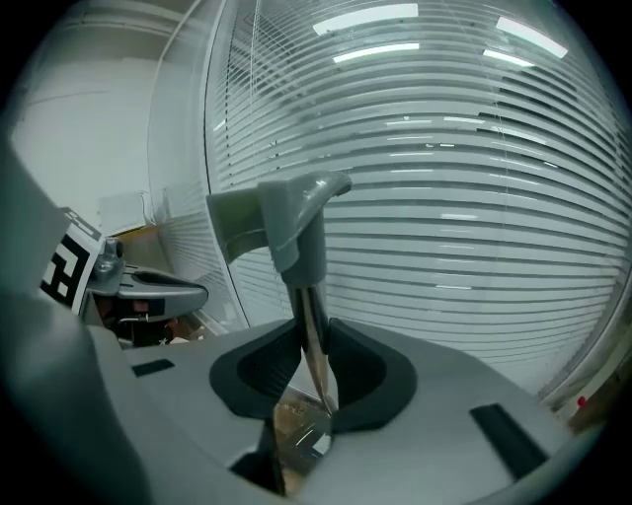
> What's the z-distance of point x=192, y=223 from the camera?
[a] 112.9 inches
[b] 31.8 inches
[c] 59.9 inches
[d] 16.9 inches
[d]
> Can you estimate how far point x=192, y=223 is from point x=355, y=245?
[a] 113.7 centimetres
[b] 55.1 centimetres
[b]
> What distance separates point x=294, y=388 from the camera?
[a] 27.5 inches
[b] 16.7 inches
[b]
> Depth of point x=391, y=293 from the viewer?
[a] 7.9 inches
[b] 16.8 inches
[a]
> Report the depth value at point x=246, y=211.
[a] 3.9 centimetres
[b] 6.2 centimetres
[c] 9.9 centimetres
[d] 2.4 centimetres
[b]
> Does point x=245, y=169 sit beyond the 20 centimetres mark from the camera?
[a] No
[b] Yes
[b]
